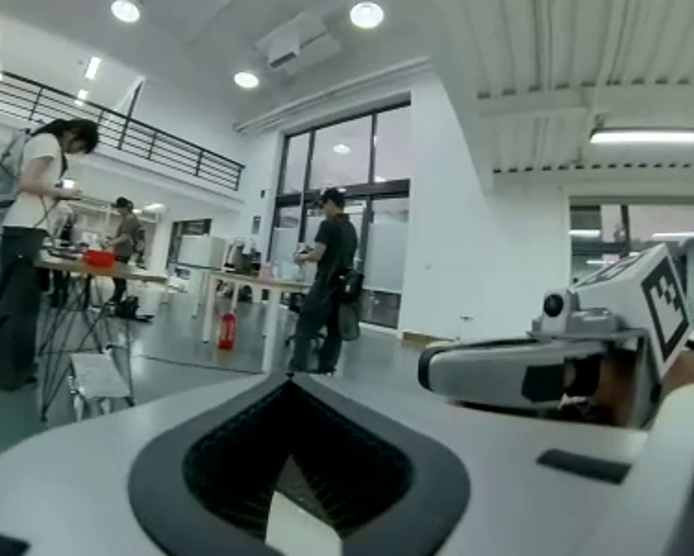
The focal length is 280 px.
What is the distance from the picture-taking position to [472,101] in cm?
218.0

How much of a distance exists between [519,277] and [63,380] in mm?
4887

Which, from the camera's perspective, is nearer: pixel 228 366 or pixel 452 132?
pixel 228 366

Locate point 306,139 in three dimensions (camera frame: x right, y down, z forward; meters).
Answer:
(-0.875, -3.253, 6.064)

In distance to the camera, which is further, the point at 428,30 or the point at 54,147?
the point at 428,30

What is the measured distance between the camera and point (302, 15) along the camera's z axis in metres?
3.482

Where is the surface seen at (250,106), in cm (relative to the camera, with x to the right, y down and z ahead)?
(-232.3, -438.6, 603.3)

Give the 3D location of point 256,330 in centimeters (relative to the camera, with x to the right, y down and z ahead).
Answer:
(-115.9, 71.1, 351.5)

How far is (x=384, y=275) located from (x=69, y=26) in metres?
7.547

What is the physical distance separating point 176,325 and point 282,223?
3.889 meters

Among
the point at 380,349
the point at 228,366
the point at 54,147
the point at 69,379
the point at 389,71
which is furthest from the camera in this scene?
the point at 389,71

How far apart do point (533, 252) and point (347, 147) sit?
399.6 cm

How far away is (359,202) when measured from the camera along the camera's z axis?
17.486 feet

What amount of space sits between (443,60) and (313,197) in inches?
179.78

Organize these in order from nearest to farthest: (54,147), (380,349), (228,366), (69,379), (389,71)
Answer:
(54,147) → (69,379) → (228,366) → (380,349) → (389,71)

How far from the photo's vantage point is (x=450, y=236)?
14.007 feet

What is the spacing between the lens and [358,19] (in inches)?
129.72

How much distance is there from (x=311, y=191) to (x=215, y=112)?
10.638 ft

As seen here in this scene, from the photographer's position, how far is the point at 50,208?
36.32 inches

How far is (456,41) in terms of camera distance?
4.900ft

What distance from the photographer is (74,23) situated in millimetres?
2238

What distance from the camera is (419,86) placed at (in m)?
4.448

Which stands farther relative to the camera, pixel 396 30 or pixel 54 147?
pixel 396 30
